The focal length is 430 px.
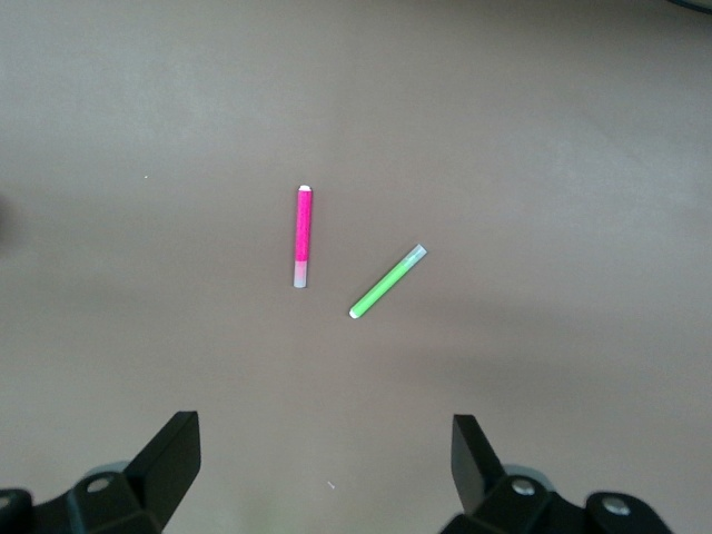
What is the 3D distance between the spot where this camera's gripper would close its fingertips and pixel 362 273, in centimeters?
41.7

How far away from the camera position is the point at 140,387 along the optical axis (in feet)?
1.981

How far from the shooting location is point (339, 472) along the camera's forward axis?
0.634m

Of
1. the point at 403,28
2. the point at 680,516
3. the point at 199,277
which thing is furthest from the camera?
the point at 680,516

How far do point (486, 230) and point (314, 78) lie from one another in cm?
29.4

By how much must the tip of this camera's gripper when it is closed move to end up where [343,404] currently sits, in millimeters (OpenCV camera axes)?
(-11, 134, 449)

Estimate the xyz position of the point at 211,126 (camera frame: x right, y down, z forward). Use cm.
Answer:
(-18.5, -17.9, 54.0)

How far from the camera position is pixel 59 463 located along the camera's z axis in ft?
2.049

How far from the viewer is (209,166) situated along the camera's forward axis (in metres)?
0.549

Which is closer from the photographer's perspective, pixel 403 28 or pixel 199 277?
pixel 403 28

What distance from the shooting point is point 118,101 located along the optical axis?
533mm

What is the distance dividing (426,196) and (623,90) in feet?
0.919

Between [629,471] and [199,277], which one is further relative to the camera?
[629,471]

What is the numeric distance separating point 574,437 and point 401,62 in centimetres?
57.8

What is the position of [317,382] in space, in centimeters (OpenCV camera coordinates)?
(-5.8, 16.0, 60.6)

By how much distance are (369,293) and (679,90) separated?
18.49 inches

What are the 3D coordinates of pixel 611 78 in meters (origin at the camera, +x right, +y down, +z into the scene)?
(0.318, -0.240, 0.536)

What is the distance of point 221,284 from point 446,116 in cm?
36.5

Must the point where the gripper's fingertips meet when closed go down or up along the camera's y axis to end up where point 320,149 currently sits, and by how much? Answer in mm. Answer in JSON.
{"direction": "up", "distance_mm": 211}

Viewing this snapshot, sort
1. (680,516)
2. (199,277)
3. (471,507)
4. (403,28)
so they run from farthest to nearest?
(680,516) > (199,277) > (403,28) > (471,507)

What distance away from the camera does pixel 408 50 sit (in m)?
0.527

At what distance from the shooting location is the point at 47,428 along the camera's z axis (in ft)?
2.014

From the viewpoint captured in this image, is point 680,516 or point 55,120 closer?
point 55,120

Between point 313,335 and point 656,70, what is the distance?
0.557m

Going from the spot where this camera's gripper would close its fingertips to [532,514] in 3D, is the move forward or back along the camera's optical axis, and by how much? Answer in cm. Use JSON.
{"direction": "back", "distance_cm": 6.8}

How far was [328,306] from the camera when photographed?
0.585 m

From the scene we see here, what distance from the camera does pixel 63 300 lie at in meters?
0.579
